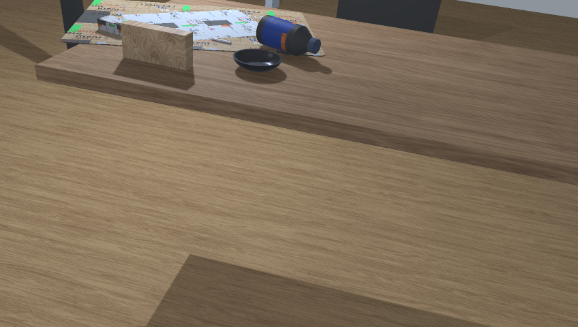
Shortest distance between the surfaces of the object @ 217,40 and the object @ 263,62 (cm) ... 9
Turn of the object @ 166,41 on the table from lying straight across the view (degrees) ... 17
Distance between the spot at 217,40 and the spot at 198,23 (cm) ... 13
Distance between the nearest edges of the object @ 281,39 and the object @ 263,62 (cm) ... 4
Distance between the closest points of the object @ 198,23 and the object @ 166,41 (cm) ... 6
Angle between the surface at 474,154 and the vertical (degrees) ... 0
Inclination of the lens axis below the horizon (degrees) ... 31
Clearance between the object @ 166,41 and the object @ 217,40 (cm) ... 15
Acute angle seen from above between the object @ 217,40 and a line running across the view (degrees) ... 20
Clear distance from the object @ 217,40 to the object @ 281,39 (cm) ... 5
